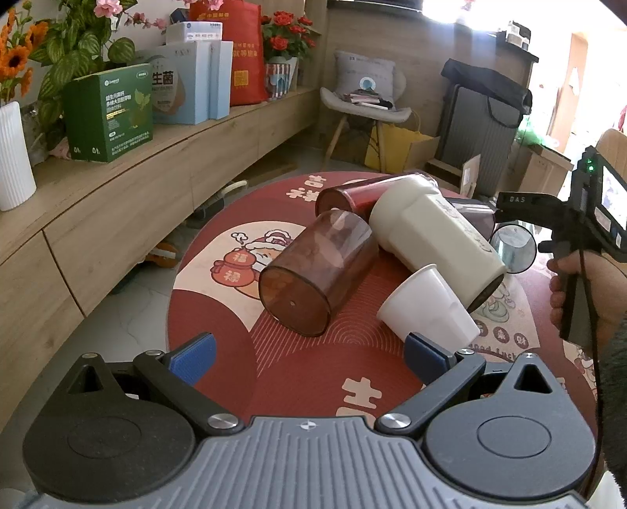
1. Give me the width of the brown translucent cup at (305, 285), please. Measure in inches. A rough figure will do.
Around 2 in, I'd say.
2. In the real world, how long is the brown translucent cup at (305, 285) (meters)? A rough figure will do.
My estimate is 0.11 m.
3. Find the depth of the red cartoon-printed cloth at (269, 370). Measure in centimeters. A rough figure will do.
Approximately 20 cm.
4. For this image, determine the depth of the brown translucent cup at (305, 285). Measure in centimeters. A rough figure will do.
It's about 19 cm away.
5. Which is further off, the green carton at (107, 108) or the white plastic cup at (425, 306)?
The green carton is the farther one.
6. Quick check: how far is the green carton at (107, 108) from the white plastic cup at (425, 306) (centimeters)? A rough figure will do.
Best guess: 61 cm.
